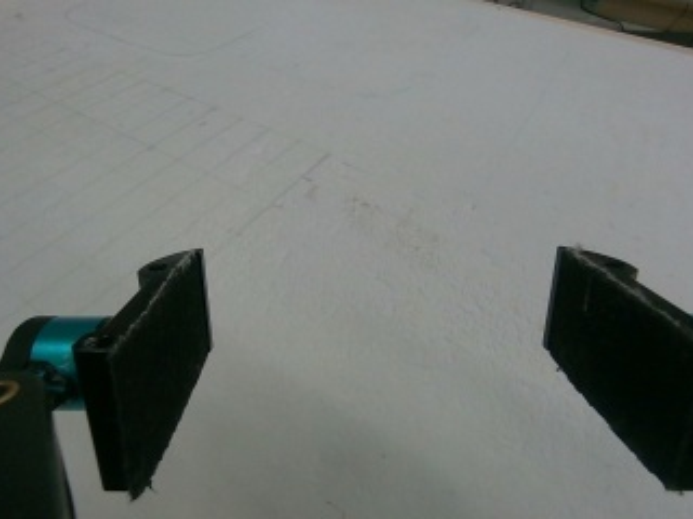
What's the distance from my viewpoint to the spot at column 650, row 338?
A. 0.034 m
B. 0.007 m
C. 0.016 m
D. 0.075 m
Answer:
D.
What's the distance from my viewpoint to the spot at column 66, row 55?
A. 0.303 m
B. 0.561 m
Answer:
A.
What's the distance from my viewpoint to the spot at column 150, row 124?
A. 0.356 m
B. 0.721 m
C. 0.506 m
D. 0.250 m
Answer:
D.
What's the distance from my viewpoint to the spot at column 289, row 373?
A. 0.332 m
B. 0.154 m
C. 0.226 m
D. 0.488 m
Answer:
B.
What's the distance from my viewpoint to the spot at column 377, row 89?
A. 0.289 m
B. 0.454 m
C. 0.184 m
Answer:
A.
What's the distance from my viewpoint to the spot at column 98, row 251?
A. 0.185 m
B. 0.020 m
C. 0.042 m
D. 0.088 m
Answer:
A.
